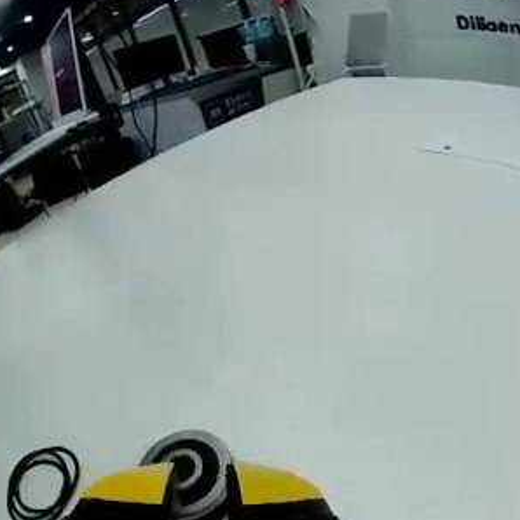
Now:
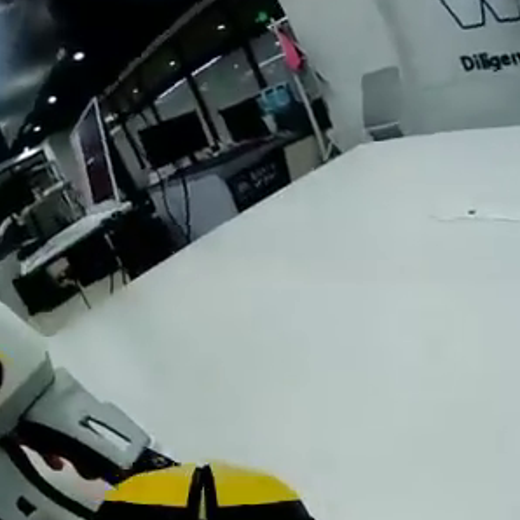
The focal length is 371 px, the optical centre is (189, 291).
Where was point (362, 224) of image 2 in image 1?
[333, 147]
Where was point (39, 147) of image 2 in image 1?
[11, 67]
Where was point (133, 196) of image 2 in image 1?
[101, 108]
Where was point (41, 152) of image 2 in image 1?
[13, 72]
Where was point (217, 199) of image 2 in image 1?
[187, 118]
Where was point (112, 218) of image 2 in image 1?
[78, 128]
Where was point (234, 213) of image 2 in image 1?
[203, 131]
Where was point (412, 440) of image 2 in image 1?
[372, 356]
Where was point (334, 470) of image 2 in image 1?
[287, 379]
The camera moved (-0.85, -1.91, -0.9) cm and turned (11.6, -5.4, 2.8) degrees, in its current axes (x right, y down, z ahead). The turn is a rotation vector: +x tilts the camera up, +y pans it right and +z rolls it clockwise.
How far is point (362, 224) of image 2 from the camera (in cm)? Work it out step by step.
Match in image 1: (333, 147)
Lens distortion: too large to triangulate
Depth by eye: about 45.7 cm
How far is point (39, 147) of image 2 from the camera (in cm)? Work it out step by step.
Match in image 1: (11, 67)
Lens distortion: too large to triangulate
Depth by eye: about 490.7 cm
